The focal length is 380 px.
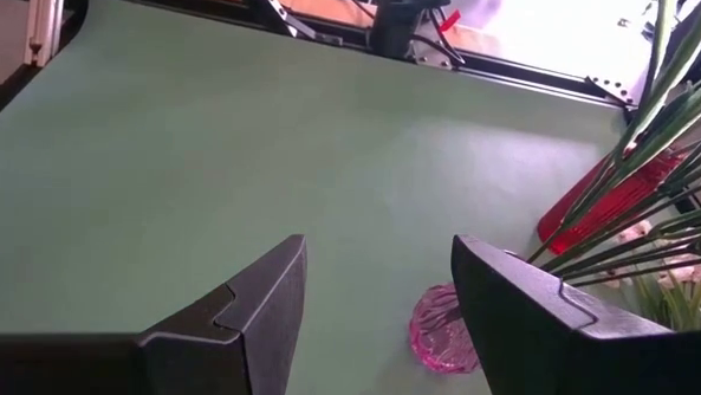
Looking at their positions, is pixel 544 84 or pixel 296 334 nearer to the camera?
pixel 296 334

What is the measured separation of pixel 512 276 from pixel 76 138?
1.234 ft

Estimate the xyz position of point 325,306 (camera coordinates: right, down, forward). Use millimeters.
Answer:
(-19, 82, 290)

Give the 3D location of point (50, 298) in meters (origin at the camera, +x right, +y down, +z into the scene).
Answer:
(-0.198, 0.067, 0.251)

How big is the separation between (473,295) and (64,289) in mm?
279

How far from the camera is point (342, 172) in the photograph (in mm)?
374

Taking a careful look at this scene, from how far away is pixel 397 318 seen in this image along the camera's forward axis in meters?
0.297

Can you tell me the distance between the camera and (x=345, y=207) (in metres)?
0.349

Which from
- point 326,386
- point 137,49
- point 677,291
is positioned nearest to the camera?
point 326,386

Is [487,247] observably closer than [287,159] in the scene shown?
Yes

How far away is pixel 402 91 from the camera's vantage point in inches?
18.62

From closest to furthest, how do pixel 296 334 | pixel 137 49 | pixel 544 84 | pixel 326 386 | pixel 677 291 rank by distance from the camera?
pixel 296 334
pixel 326 386
pixel 677 291
pixel 137 49
pixel 544 84

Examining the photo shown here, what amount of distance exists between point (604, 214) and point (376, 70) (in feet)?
0.996

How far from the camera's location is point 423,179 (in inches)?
15.46

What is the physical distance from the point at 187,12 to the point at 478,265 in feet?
1.702

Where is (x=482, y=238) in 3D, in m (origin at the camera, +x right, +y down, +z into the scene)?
(0.126, 0.039, 0.363)

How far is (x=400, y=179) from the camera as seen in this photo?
385 millimetres

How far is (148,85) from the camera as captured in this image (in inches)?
15.17

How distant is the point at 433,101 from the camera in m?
0.475

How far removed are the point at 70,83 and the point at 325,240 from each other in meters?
0.293

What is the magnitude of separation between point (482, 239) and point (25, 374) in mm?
364

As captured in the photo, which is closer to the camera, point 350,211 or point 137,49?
point 350,211

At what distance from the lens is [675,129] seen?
125 millimetres
